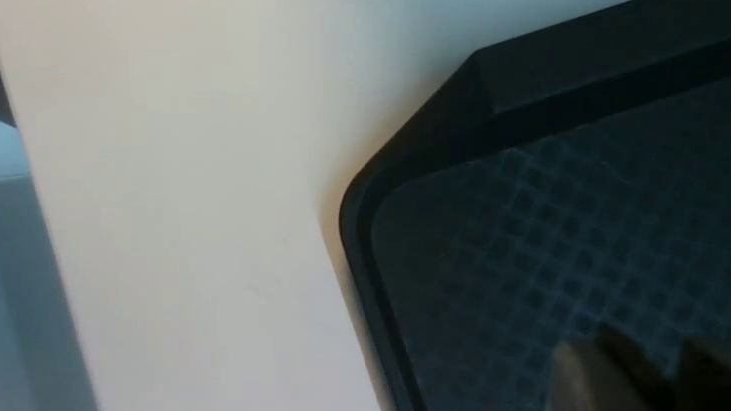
Input: Guess how far the point at x=692, y=362 is from the lens. Use cm. Tell me briefly.
Output: Depth: 12.1 centimeters.
Input: The point at x=418, y=67 is less than 50 centimeters from camera, true? Return a boolean.
Output: true
Input: For this image, determine the depth of the point at x=713, y=18. Use cm. Tell me briefly.
Output: Close to 33.7 centimeters.
Input: What depth would a depth sensor at the camera report for the point at x=614, y=235? Use cm. Tell me briefly.
Output: 35.2 centimeters, roughly.
Input: Camera distance of the point at x=558, y=39? Use cm. Answer in a sentence.
Output: The point at x=558, y=39 sits about 33.7 centimeters away.
Input: More than 52 centimeters between the camera and the point at x=39, y=89? Return a boolean.
Output: false
